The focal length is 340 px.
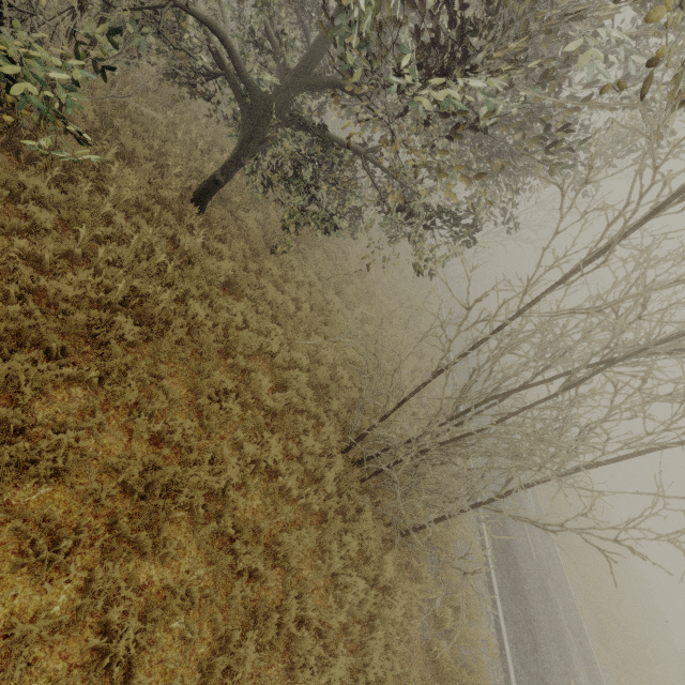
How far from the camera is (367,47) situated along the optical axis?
4.76 meters

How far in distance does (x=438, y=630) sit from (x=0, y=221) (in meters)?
11.4

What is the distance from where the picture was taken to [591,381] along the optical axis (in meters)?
6.15

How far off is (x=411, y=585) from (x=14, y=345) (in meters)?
9.04

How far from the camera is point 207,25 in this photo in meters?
6.24

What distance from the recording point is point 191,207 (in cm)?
862

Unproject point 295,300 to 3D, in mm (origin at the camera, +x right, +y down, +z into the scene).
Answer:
(-1504, -1366, 11062)

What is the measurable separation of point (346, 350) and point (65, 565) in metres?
8.06

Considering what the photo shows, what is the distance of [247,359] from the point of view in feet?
26.8

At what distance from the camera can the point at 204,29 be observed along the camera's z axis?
23.9 feet

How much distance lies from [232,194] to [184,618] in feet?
34.2

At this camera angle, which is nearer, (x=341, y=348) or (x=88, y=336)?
(x=88, y=336)

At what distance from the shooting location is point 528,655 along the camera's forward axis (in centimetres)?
954

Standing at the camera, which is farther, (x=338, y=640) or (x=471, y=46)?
(x=338, y=640)

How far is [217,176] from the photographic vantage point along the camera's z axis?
8336 millimetres

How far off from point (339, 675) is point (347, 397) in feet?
18.9

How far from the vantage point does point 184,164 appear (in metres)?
9.41

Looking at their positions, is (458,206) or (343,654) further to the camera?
(458,206)

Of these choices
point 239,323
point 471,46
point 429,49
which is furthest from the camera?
point 239,323

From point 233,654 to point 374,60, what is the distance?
8.25 m

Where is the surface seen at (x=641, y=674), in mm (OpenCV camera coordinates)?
(13231, 14699, 15148)

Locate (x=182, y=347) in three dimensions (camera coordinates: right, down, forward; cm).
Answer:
(-310, 9, 662)

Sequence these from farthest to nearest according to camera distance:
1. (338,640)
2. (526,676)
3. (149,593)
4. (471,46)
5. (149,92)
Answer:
1. (149,92)
2. (526,676)
3. (338,640)
4. (149,593)
5. (471,46)
